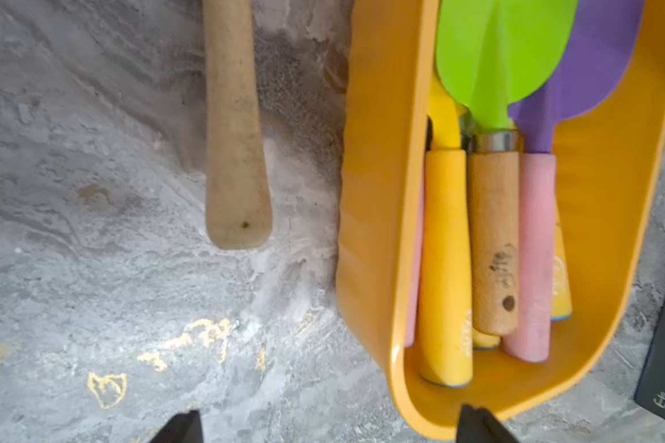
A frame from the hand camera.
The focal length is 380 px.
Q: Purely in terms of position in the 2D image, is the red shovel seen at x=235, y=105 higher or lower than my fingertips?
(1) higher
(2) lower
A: (1) higher
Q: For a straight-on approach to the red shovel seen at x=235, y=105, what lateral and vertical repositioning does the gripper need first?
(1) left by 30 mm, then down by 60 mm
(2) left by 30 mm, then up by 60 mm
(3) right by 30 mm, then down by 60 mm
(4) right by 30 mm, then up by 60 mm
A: (2) left by 30 mm, then up by 60 mm
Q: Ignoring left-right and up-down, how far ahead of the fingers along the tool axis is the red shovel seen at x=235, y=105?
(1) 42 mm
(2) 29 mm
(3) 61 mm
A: (3) 61 mm
